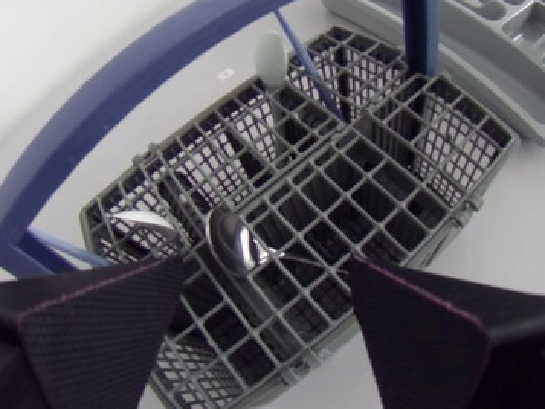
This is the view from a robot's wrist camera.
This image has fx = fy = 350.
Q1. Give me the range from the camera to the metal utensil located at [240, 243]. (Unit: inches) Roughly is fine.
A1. 6 in.

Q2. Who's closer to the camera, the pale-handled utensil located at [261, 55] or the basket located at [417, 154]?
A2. The basket.

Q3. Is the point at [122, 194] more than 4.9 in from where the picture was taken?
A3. Yes.

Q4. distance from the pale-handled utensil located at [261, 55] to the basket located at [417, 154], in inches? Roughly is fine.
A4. 4 in.

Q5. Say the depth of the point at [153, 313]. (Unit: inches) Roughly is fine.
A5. 4 in.

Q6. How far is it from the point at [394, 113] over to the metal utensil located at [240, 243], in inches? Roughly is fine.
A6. 4 in.

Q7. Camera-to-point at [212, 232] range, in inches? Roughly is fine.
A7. 5 in.

